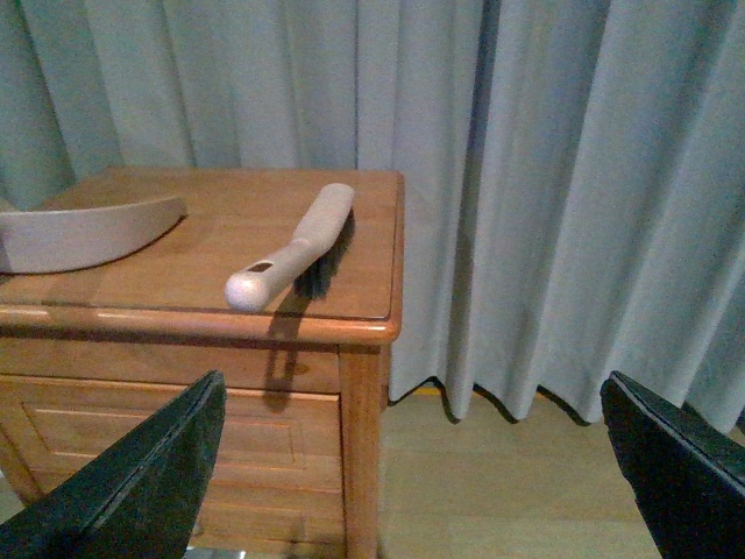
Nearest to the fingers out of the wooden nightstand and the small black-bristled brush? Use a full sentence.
Considering the wooden nightstand and the small black-bristled brush, the one nearest the gripper tips turns out to be the small black-bristled brush.
